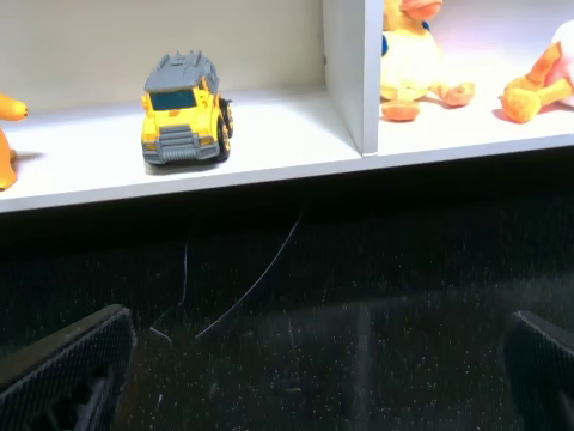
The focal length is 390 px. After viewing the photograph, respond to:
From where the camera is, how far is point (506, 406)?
0.735 feet

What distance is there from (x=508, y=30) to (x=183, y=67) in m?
0.334

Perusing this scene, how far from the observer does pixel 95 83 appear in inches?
17.29

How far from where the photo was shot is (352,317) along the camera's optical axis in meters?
0.287

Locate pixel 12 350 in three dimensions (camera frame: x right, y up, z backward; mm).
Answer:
(-206, -101, -292)

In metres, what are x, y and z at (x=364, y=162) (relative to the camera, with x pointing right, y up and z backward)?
(0.060, 0.041, -0.301)

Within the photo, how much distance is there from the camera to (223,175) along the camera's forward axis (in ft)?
0.972

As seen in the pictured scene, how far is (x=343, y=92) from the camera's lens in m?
0.342

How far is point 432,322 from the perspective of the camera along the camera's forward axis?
10.91 inches

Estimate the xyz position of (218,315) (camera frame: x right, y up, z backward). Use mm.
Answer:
(-53, -77, -300)

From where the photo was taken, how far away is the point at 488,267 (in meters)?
0.316

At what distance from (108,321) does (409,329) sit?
0.759 ft

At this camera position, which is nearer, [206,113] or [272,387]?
[272,387]

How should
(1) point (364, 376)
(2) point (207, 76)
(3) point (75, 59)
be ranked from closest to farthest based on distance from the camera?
(1) point (364, 376)
(2) point (207, 76)
(3) point (75, 59)

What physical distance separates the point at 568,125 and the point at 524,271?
124mm

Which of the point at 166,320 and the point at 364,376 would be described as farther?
the point at 166,320

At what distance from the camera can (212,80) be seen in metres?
0.312

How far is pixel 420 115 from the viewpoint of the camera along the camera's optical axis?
0.346 m

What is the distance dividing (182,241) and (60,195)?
118mm

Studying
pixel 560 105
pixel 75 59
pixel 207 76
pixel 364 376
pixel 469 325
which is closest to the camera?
pixel 364 376

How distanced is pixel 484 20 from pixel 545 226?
8.55 inches
